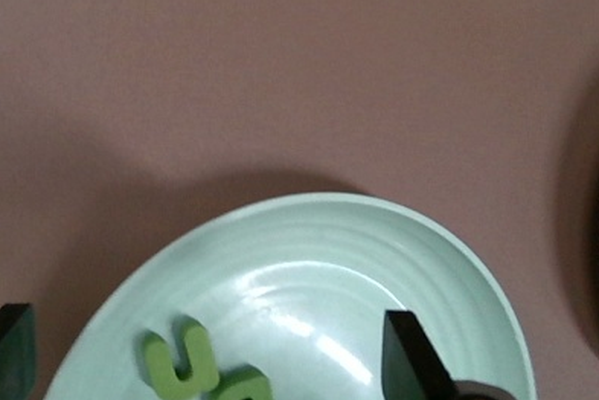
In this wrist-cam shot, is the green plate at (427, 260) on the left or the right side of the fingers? right
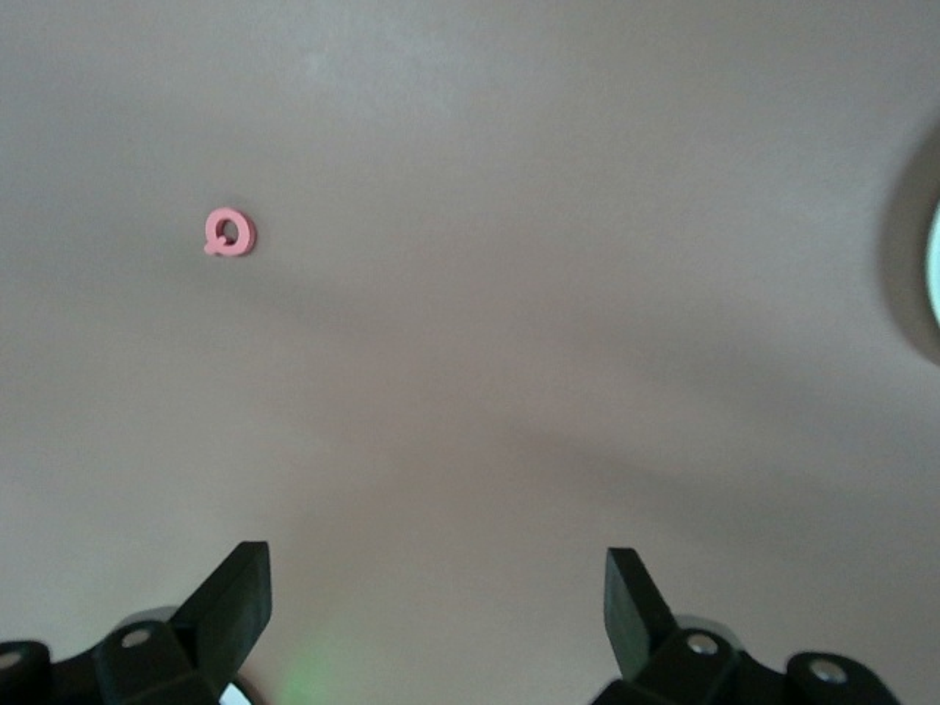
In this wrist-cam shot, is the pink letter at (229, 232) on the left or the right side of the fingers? left
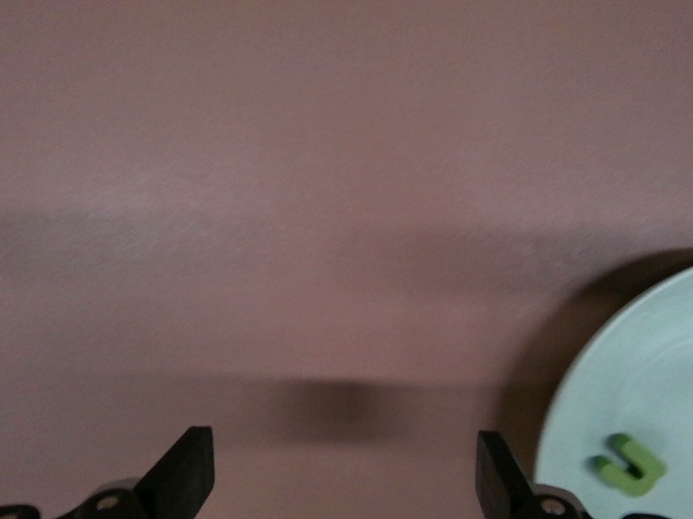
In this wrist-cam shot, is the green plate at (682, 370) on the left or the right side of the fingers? right
